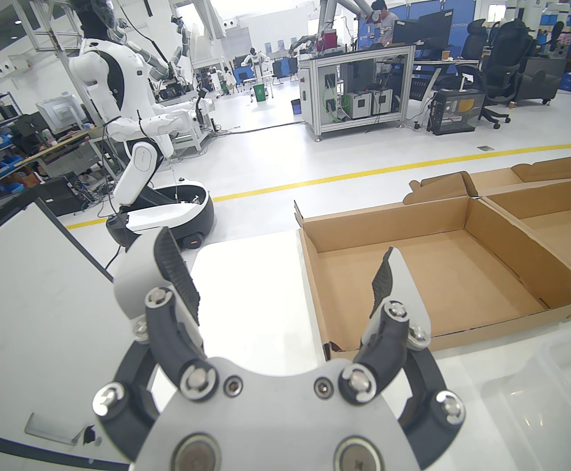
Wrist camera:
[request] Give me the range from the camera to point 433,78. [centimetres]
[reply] 243.8 cm.
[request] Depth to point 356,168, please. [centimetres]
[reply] 215.9 cm.
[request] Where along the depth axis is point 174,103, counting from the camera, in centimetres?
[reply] Maybe 301.5 cm.
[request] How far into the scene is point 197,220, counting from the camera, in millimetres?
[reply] 1533 mm or so.
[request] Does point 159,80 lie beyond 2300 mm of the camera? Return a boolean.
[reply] True
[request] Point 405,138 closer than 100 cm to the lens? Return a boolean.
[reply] False
